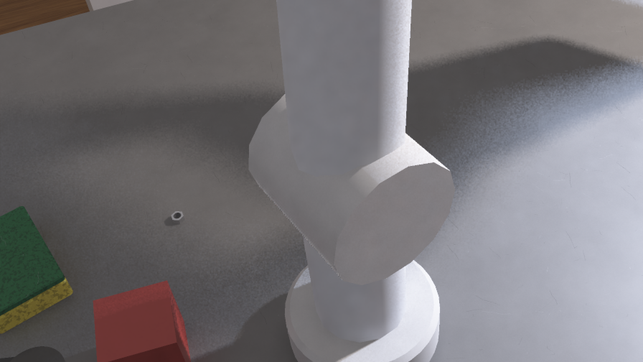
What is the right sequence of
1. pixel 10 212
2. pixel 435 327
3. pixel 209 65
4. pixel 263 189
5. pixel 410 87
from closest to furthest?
1. pixel 263 189
2. pixel 435 327
3. pixel 10 212
4. pixel 410 87
5. pixel 209 65

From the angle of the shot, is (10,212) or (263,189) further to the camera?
(10,212)

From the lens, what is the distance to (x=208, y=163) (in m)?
0.682

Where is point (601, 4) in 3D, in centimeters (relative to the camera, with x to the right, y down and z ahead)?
(29.1, -18.4, 78.8)

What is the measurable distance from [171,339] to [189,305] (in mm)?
81

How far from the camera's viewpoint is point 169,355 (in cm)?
50.3

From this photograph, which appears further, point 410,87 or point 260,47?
point 260,47

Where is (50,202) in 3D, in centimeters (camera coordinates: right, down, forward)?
(-23.9, 1.9, 66.8)

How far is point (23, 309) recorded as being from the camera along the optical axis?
57.2cm

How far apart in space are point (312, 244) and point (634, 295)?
0.880ft

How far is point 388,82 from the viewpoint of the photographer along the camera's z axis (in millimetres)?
354

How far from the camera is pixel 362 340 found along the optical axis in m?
0.500

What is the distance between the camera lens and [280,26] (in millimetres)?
352

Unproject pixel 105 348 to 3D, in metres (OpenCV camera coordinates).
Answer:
(-0.142, 0.110, 0.496)

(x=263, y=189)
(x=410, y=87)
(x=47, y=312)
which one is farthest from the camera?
(x=410, y=87)

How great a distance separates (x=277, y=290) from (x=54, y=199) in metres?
0.232

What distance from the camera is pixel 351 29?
0.326 metres

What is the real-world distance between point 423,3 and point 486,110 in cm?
18.2

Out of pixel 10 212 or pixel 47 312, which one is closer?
pixel 47 312

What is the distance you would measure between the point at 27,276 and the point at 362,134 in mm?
338

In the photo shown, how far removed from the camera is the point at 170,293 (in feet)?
1.736

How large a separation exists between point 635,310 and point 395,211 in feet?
0.802

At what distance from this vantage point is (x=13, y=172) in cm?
69.8
